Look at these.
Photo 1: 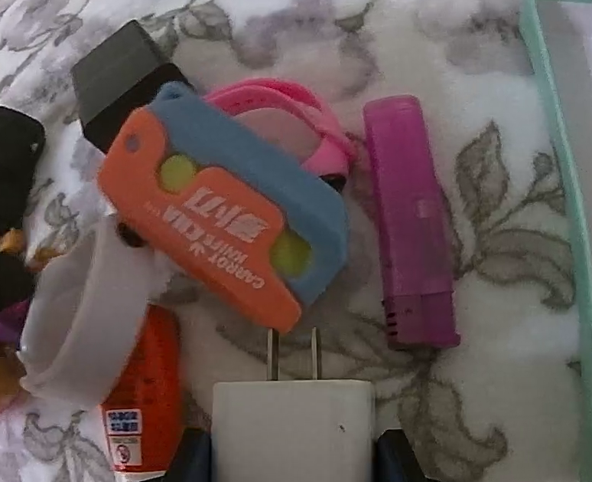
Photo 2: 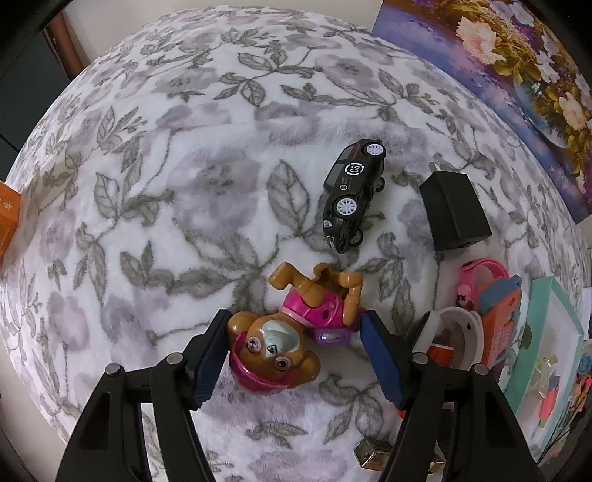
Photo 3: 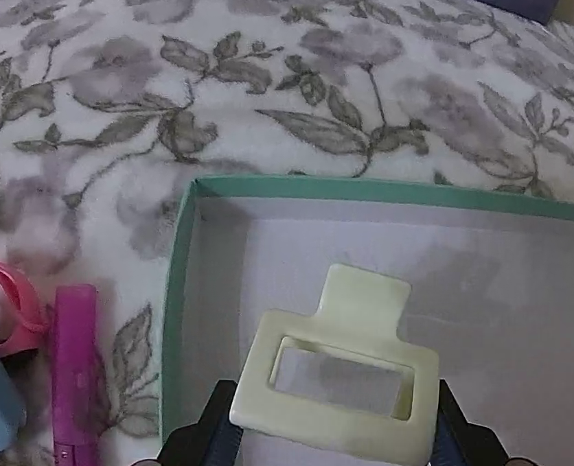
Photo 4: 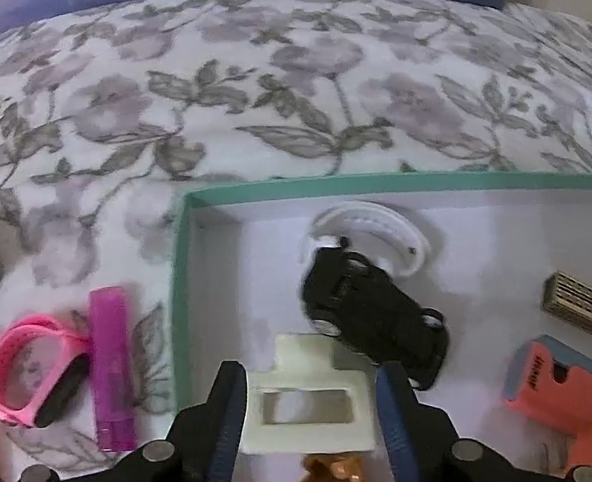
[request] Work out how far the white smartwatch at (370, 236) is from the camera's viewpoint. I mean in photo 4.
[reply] Depth: 21.9 cm.
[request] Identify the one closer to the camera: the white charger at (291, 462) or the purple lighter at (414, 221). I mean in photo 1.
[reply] The white charger is closer.
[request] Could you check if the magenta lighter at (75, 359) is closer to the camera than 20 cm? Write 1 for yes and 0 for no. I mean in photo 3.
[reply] 1
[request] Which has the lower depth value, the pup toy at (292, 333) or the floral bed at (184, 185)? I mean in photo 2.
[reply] The pup toy.
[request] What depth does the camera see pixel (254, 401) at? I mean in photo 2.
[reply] 11.1 cm or so.
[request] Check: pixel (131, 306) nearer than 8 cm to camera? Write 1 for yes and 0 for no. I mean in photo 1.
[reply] 0
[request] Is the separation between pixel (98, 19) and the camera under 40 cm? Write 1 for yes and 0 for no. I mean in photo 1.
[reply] 1
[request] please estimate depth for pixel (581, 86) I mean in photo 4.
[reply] It's roughly 31.3 cm from the lens.
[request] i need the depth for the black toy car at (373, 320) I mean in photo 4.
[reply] About 16.1 cm from the camera.
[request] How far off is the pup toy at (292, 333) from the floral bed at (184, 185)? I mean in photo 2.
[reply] Roughly 11.5 cm.
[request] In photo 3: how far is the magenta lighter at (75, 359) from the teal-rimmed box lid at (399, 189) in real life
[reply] Best guess: 15.4 cm.
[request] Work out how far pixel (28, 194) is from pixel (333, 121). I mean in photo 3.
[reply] Somewhere around 16.8 cm.
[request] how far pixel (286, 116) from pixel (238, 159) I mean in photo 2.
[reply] Estimated: 5.5 cm.
